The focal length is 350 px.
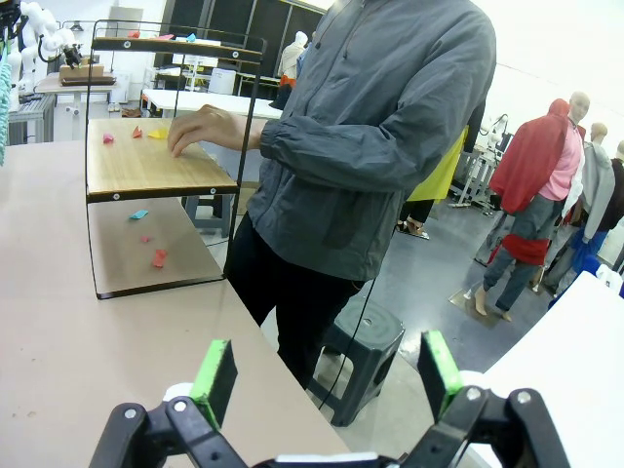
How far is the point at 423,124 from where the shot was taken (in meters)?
0.471

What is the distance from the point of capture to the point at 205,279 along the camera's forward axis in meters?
0.537

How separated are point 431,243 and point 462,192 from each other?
1.985m

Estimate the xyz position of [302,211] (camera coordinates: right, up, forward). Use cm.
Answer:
(-1.8, 6.1, 64.7)

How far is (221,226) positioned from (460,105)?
2099mm

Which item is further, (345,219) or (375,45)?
(345,219)

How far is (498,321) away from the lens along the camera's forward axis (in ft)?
7.310

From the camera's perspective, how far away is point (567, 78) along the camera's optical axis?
389.0 cm

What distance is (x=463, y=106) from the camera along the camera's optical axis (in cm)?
47.1

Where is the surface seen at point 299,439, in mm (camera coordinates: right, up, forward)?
(-14, -212, 341)

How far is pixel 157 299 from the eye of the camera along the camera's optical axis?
470 mm

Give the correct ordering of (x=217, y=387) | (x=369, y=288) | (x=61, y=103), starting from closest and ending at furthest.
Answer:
1. (x=217, y=387)
2. (x=369, y=288)
3. (x=61, y=103)

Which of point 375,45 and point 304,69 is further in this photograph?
point 304,69

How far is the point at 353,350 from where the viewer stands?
46.57 inches

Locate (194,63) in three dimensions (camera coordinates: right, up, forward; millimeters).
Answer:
(-1693, 2587, 4392)

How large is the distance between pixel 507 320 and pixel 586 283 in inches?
55.28

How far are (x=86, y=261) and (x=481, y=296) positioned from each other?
7.795 feet

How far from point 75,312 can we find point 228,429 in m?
0.264

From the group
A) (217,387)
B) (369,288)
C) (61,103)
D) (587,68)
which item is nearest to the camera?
(217,387)

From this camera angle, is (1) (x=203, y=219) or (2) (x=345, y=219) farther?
(1) (x=203, y=219)

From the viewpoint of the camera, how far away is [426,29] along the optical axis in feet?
1.524

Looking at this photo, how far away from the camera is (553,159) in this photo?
176.7 cm

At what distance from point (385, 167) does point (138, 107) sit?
5.945 meters
